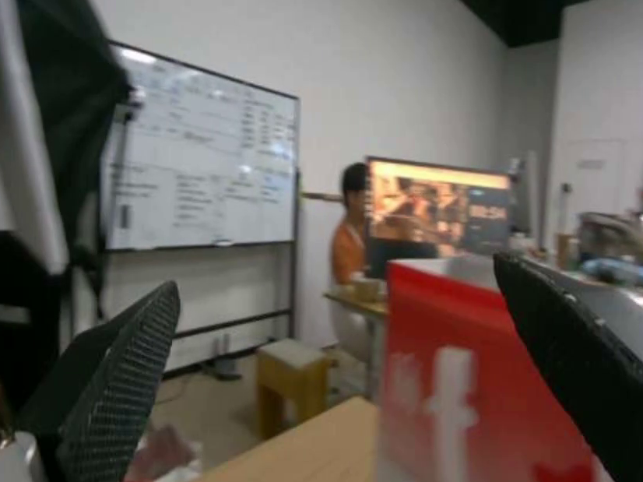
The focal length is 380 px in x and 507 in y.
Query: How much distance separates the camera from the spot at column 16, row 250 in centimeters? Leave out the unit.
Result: 184
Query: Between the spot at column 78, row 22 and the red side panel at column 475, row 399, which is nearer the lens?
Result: red side panel at column 475, row 399
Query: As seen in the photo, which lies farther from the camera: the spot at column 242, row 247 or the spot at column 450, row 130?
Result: spot at column 450, row 130
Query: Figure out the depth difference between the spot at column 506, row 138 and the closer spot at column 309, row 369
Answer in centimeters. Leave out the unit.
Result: 370
